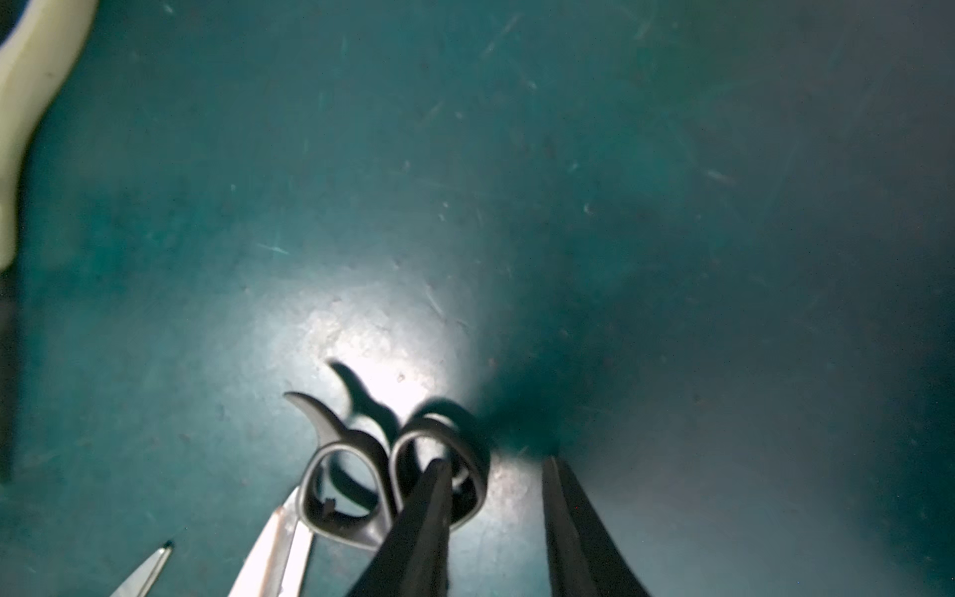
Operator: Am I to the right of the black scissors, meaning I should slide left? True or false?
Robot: true
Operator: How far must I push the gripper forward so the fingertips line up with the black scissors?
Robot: around 0.5 centimeters
